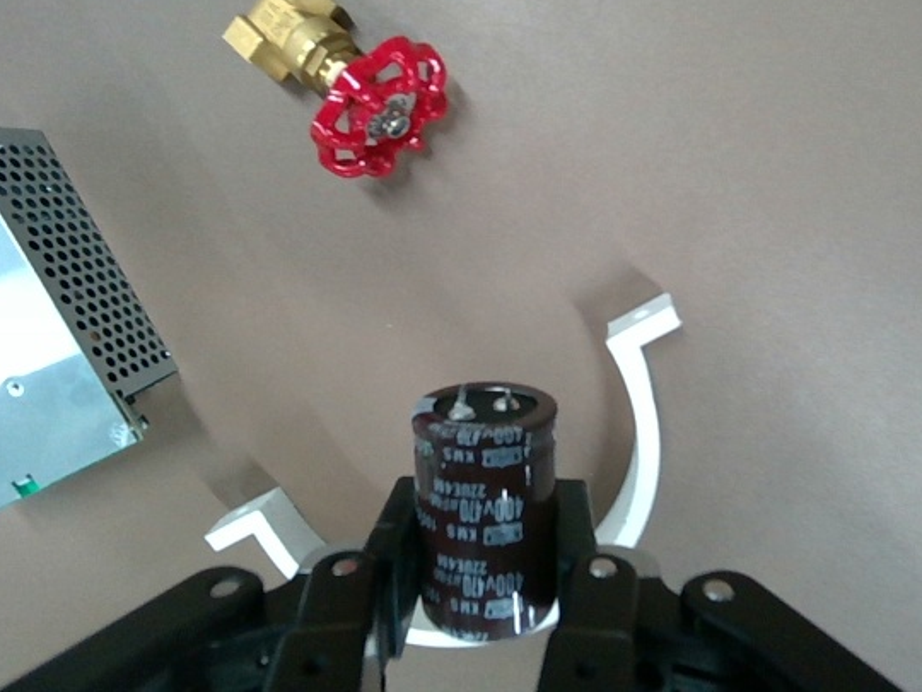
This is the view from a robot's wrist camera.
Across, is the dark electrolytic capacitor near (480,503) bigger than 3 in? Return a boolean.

false

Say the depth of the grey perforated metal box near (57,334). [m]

Its depth is about 0.228 m.

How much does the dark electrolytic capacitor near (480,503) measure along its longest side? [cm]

5.2 cm or so.

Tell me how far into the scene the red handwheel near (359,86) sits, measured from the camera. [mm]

It's 196 mm away.

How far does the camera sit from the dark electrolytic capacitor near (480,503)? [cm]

Somewhere near 12.6 cm.

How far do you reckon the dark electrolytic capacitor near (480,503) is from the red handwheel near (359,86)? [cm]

I'd say 13.0 cm.

